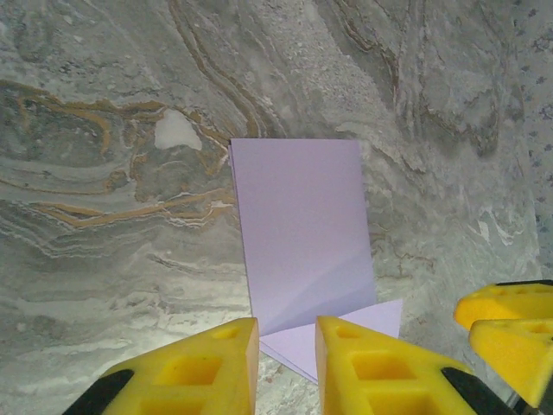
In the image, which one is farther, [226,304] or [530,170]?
[530,170]

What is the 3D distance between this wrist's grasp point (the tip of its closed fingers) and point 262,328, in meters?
0.081

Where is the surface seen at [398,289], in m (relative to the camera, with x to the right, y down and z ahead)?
(0.089, 0.061, 0.254)

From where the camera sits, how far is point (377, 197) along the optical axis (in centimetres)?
24.5

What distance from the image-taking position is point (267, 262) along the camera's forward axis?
17.5cm

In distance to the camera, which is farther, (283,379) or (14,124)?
(283,379)

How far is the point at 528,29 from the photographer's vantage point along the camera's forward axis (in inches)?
22.07

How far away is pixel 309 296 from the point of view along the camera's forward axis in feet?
0.633

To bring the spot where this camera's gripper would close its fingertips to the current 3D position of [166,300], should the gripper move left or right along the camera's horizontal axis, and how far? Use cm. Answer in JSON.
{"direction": "left", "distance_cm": 4.8}

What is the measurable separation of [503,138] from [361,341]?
483 millimetres

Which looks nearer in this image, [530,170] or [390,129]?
[390,129]

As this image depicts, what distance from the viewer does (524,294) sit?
0.206 metres

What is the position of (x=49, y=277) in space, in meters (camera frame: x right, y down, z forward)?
(-0.078, 0.023, 0.114)

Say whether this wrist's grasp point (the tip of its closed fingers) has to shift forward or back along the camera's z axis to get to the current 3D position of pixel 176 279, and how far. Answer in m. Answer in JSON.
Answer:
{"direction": "forward", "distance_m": 0.050}

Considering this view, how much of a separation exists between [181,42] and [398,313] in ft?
0.741

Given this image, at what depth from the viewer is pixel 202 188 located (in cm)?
15.3

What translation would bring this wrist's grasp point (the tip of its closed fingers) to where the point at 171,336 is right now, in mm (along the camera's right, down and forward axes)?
(-47, 18, 47)

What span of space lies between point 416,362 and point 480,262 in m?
0.359

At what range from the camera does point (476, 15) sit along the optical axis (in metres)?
0.415

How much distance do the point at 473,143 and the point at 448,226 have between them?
0.408ft

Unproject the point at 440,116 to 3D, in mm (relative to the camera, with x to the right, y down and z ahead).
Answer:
(154, -88, 325)

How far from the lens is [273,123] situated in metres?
0.184

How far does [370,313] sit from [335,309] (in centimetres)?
3.7

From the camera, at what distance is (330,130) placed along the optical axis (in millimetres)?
216

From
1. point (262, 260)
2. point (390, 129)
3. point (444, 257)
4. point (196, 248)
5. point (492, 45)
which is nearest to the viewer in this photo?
point (196, 248)

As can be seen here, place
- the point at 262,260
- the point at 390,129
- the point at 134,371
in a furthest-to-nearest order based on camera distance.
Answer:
the point at 390,129 → the point at 262,260 → the point at 134,371

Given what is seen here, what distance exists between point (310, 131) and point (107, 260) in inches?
5.14
